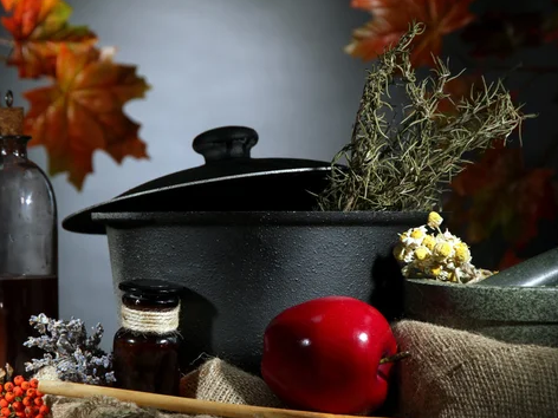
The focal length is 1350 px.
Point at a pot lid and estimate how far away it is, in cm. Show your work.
Location: (219, 183)
Edge pixels: (65, 219), (328, 164)
Size in pixels = √((328 - 65)² + (219 - 164)²) = 269 px
Physical size ≈ 18.3 cm
Distance from the camera = focal length × physical size / size in pixels = 1350 × 18.3 / 269 = 91.8 cm
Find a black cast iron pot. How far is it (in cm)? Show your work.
Location: (245, 243)
Edge pixels: (64, 222), (394, 261)
Size in pixels = √((394 - 64)² + (261 - 222)²) = 332 px
Physical size ≈ 21.7 cm
Distance from the camera = focal length × physical size / size in pixels = 1350 × 21.7 / 332 = 88.2 cm
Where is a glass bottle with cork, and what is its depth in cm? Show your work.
Location: (12, 237)
Edge pixels: (7, 93), (21, 372)
Size in pixels = √((21 - 7)² + (372 - 93)²) = 279 px
Physical size ≈ 22.1 cm
Distance from the camera = focal length × physical size / size in pixels = 1350 × 22.1 / 279 = 106.9 cm
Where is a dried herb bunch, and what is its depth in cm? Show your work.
Location: (414, 135)
Edge pixels: (319, 208), (499, 83)
Size in pixels = √((499 - 319)² + (208 - 83)²) = 219 px
Physical size ≈ 14.8 cm
Distance from the camera = focal length × physical size / size in pixels = 1350 × 14.8 / 219 = 91.2 cm
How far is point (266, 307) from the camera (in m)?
0.874
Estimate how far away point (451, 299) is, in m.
0.840
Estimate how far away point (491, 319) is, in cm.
82.6
